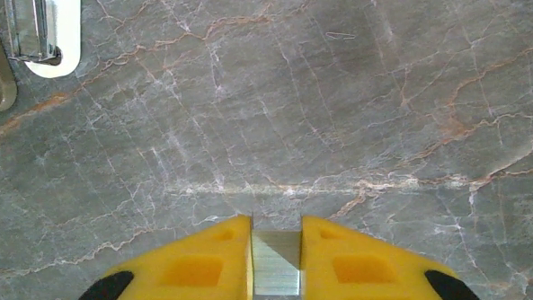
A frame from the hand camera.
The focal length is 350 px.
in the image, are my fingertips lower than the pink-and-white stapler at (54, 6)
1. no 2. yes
2.
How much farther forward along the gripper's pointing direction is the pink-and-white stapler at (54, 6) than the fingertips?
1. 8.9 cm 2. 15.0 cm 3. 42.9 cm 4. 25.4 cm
1.
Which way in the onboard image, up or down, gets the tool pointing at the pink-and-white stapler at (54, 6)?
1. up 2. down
1.
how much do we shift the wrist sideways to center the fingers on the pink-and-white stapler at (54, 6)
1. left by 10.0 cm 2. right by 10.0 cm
1.
